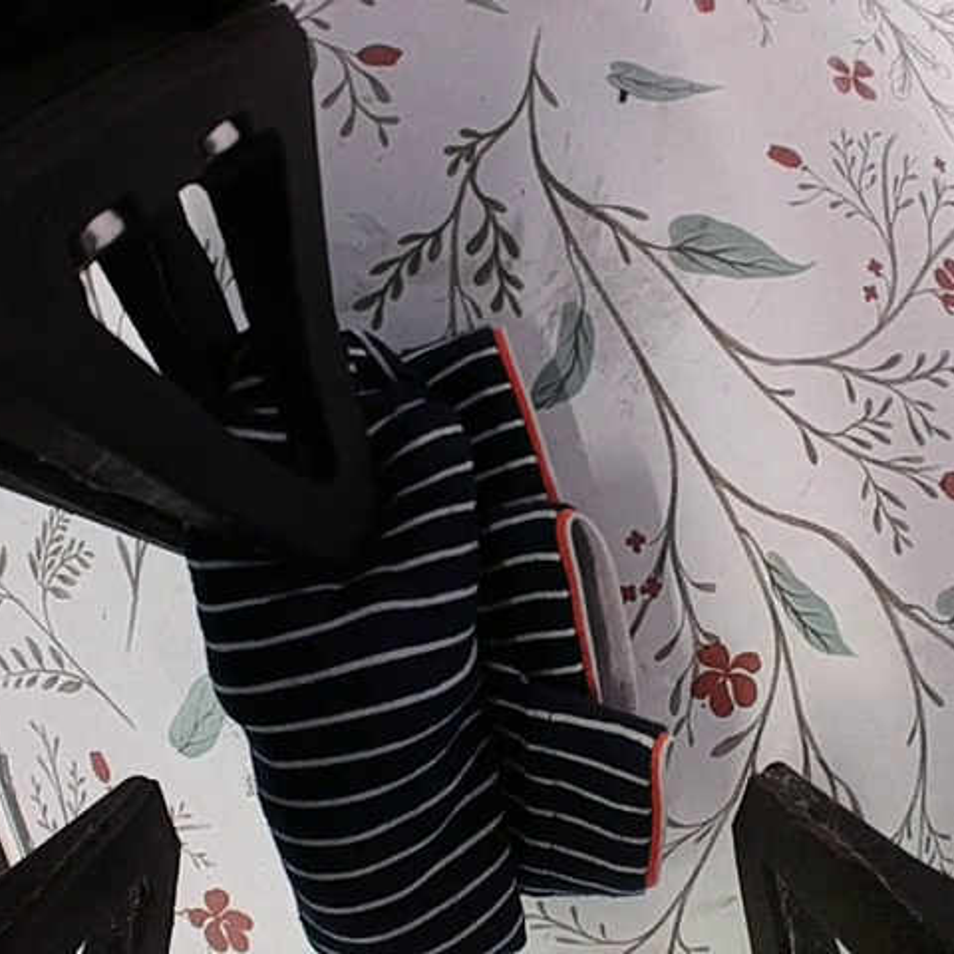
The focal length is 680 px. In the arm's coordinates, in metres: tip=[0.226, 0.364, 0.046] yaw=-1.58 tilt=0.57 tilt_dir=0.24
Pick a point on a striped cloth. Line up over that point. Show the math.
Striped cloth: pixel (408, 696)
Spot straight below the gripper: (461, 809)
Gap right in the picture ≈ -0.006 m
Gap up in the picture ≈ 0.020 m
Picture right, in the arm's axes = (cos(yaw), sin(yaw)) = (cos(-1.58), sin(-1.58)) = (-0.009, -1.000)
Picture up, in the arm's axes = (-sin(yaw), cos(yaw)) = (1.000, -0.009)
Move = gap right × picture right + gap up × picture up = -0.006 × (-0.009, -1.000) + 0.020 × (1.000, -0.009) = (0.020, 0.006) m
Target = tip + move = (0.226, 0.364) + (0.020, 0.006) = (0.246, 0.370) m
Distance to move = √(0.020² + 0.006²) = 0.021 m
Lined up before moving (within 0.02 m)? 0.021 ≥ 0.02, so no
